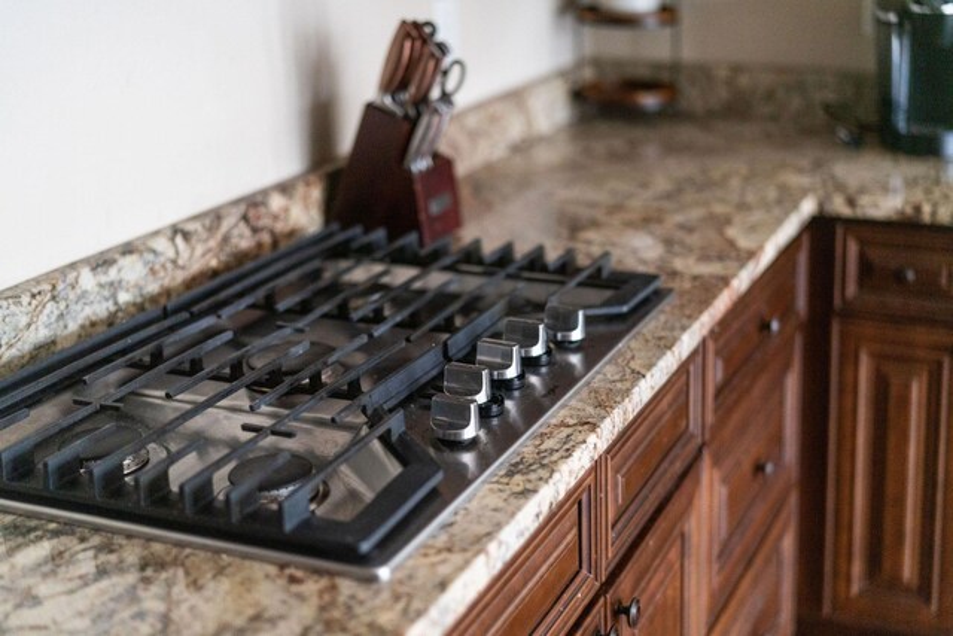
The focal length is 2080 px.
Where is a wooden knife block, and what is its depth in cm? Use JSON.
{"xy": [395, 183], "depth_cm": 290.3}
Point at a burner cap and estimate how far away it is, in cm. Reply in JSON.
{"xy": [277, 475], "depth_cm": 217.6}
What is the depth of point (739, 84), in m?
3.769
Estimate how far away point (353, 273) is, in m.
2.801
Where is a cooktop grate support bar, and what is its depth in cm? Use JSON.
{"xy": [204, 477], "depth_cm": 212.6}
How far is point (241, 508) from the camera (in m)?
2.117
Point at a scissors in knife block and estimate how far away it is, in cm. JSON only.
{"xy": [434, 119], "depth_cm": 288.8}
